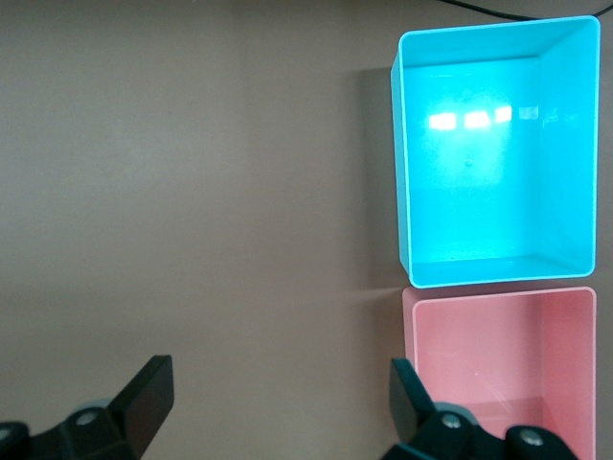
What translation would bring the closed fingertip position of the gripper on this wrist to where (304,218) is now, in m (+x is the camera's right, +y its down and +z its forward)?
(0.003, -0.079, 0.412)

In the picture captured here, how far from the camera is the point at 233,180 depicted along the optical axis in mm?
571

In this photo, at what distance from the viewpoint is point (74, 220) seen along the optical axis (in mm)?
583

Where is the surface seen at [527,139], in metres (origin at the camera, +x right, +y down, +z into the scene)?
(0.332, -0.140, 0.558)

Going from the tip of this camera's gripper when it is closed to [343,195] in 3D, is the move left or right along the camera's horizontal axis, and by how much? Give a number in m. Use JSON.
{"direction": "right", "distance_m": 0.064}

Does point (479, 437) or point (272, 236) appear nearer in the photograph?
point (479, 437)

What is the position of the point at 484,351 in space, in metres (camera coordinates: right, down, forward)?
(0.283, 0.193, 0.595)

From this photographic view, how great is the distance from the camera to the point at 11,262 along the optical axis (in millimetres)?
592

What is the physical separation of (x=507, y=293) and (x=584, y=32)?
34.5cm

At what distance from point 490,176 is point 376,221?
0.615ft

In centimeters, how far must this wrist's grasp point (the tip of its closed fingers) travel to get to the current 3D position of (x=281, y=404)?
50.4

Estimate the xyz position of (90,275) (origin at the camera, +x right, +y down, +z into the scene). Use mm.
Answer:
(-352, 71, 593)

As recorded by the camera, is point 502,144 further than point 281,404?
No

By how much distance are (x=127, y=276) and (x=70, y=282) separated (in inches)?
3.78

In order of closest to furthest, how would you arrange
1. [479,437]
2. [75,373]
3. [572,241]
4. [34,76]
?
[479,437]
[572,241]
[34,76]
[75,373]

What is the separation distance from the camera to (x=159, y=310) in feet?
1.959

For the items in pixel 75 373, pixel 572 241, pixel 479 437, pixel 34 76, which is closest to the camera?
pixel 479 437

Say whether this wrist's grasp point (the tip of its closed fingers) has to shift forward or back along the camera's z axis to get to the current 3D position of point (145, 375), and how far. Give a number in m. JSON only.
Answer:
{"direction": "back", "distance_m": 0.034}

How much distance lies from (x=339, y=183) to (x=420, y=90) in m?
0.183

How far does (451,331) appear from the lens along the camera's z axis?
0.591 meters

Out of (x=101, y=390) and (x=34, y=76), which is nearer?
(x=34, y=76)

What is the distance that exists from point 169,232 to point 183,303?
116 mm

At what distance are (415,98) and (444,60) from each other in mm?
65

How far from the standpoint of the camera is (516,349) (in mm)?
593

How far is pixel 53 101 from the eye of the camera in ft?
1.844

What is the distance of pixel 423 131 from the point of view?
56.0 centimetres

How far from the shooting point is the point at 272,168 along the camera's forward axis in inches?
22.36
